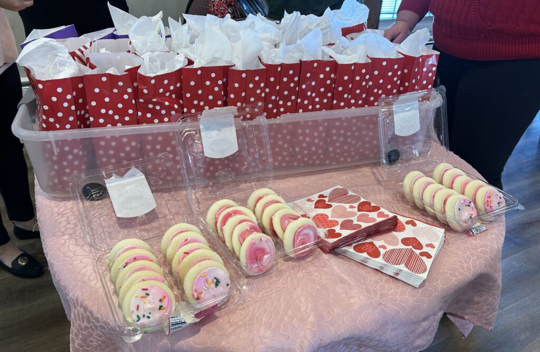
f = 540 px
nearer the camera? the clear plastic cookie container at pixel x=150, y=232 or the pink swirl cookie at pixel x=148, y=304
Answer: the pink swirl cookie
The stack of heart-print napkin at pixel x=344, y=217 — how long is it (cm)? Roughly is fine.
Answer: 17 centimeters
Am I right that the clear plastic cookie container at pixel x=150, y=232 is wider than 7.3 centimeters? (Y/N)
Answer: Y
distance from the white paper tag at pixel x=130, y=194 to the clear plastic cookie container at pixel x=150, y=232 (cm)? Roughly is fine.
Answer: 7 centimeters
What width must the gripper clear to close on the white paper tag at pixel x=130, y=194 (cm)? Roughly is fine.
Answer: 7 centimeters
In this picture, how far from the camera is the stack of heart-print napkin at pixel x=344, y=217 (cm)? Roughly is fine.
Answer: 86 centimeters
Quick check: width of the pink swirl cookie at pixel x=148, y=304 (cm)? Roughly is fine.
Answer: 7 centimeters
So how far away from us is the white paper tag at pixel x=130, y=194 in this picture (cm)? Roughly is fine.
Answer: 88 centimeters
